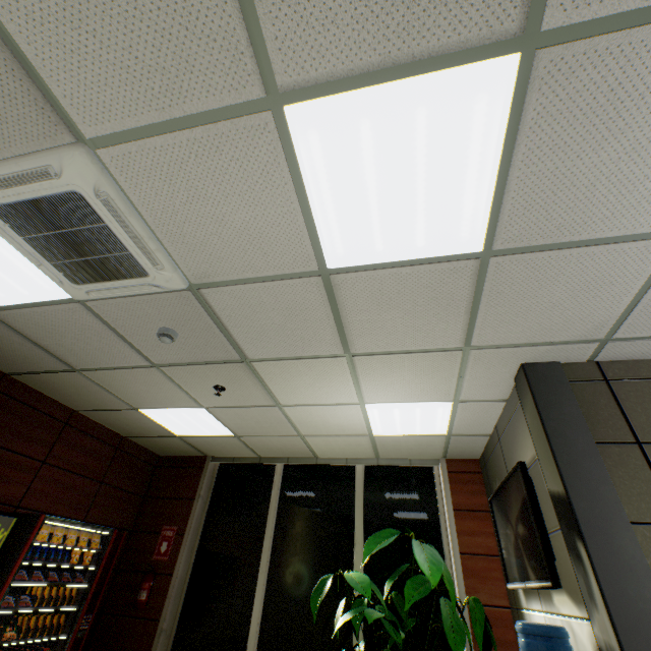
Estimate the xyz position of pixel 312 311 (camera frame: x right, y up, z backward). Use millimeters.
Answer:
(-98, 105, -2496)

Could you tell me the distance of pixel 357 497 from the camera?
16.5 ft

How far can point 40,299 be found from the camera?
8.61 feet

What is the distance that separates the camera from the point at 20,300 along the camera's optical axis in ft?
8.71

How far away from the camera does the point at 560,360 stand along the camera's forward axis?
2.76 m

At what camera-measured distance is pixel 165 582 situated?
4.75m

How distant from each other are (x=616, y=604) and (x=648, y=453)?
1.01 m

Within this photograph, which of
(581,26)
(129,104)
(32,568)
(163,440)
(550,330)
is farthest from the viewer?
(163,440)

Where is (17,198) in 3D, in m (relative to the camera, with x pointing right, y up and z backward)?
(-1.73, 0.71, -1.83)

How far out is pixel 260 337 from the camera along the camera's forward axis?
2811 millimetres

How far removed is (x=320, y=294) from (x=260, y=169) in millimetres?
940

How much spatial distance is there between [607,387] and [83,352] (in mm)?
4694

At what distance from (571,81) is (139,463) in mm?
6825

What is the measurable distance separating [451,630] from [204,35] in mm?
4713

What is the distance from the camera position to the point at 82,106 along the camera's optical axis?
1.49m

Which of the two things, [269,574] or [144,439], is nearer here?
[269,574]

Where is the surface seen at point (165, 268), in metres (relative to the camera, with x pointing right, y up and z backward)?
(-1.08, 0.39, -2.19)

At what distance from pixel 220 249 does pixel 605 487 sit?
2.98m

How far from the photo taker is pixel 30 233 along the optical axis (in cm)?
202

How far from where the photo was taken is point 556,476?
231cm

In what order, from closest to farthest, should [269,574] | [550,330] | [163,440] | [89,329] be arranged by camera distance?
[550,330] < [89,329] < [269,574] < [163,440]

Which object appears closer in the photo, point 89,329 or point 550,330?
point 550,330

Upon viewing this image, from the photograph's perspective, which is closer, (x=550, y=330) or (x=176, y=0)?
(x=176, y=0)
